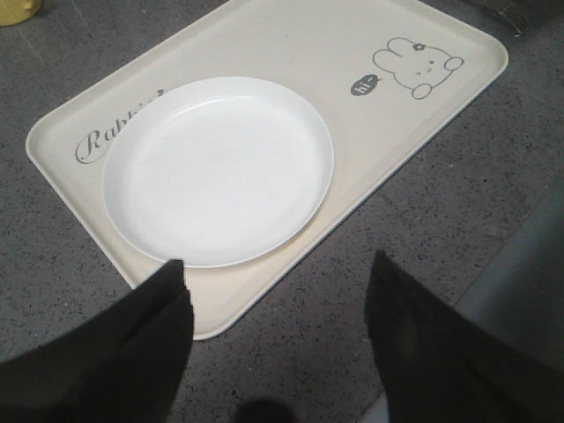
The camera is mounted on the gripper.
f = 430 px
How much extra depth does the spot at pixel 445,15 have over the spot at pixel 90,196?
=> 6.3 centimeters.
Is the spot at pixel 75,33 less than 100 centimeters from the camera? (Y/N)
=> Y.
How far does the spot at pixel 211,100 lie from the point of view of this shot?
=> 39.6 centimeters.
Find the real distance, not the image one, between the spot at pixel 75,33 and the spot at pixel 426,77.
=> 37.5 centimeters.
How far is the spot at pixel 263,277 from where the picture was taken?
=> 30.6 centimeters.
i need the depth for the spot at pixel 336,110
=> 38.3 centimeters.
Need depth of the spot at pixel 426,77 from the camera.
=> 39.5 centimeters.
